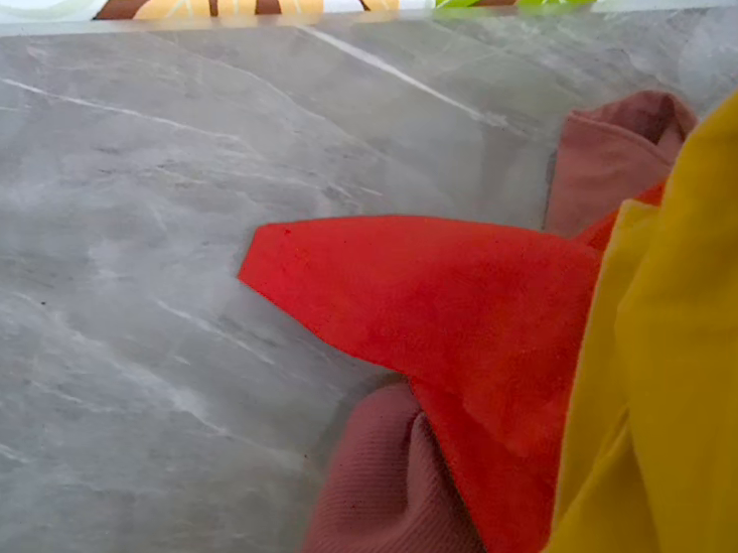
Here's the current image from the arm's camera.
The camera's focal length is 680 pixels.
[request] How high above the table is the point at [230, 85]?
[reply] It's 0.0 inches up.
